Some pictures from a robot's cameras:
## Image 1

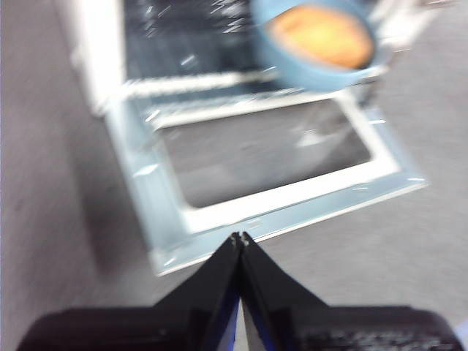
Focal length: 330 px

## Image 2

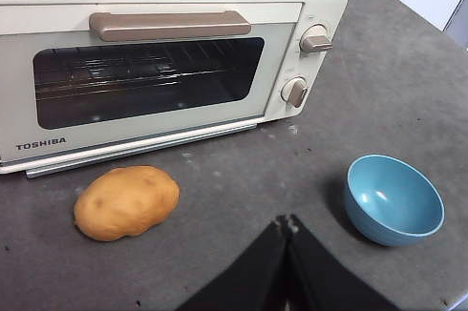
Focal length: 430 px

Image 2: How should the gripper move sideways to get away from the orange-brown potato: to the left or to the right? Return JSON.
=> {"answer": "right"}
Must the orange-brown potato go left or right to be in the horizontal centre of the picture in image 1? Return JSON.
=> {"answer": "left"}
